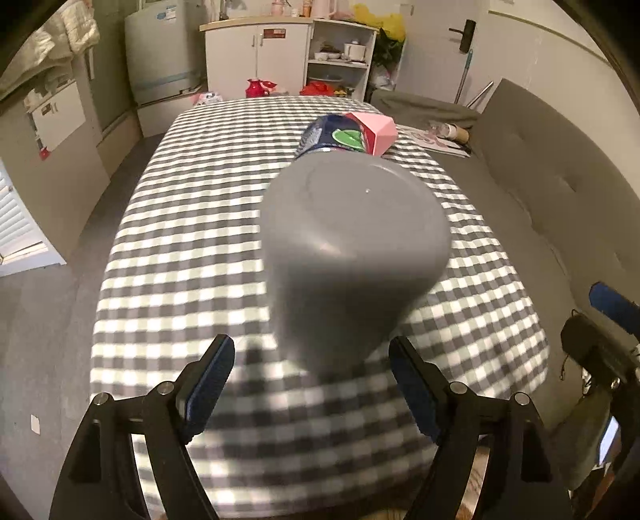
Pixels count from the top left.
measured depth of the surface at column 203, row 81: 128.3 centimetres.
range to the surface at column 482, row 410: 6.0 centimetres.
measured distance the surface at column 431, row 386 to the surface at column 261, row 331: 10.4 centimetres.
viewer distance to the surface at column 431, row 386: 7.4 centimetres.
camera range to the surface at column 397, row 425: 11.9 centimetres.
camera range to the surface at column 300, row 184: 7.0 centimetres.
